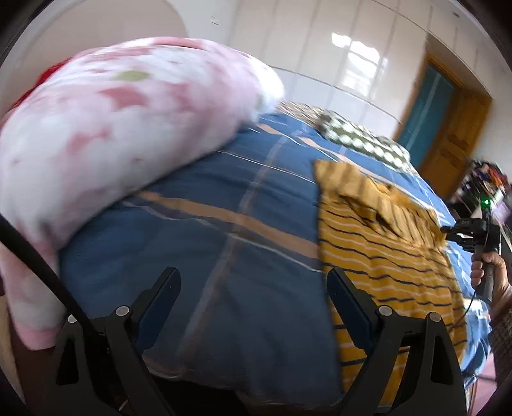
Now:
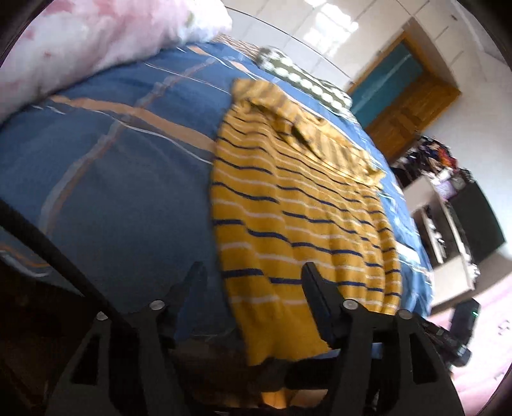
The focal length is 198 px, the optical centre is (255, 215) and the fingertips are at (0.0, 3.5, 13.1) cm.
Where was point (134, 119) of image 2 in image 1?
[242, 229]
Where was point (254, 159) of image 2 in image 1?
[354, 262]
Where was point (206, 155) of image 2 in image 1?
[316, 263]
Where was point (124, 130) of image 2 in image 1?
[240, 246]
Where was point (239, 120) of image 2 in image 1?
[331, 214]
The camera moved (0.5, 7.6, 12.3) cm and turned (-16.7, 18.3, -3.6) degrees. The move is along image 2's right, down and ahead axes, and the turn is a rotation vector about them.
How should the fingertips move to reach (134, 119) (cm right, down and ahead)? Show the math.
Match in image 1: (242, 229)
Lens distortion: too large to triangulate
Depth by eye ≈ 21.9 cm
Right of the camera ≈ -17.3 cm
Down from the camera ≈ -13.7 cm
From the fingertips = (right, down, depth) - fingertips = (-17.3, -13.7, 21.9) - (0.0, 3.5, 13.1) = (-17.3, -17.2, 8.8) cm
Would closing now pinch that exact spot? no
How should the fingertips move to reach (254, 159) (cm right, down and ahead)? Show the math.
Match in image 1: (354, 262)
Lens distortion: too large to triangulate
Depth by eye ≈ 25.7 cm
Right of the camera = (x - centre x) × depth / focal length = (254 - 255) × 25.7 / 198 = -0.1 cm
Down from the camera = (y - centre y) × depth / focal length = (159 - 215) × 25.7 / 198 = -7.3 cm
From the fingertips = (right, down, depth) - fingertips = (-0.1, -7.3, 25.7) - (0.0, 3.5, 13.1) = (-0.1, -10.8, 12.6) cm
Would closing now pinch that exact spot? no
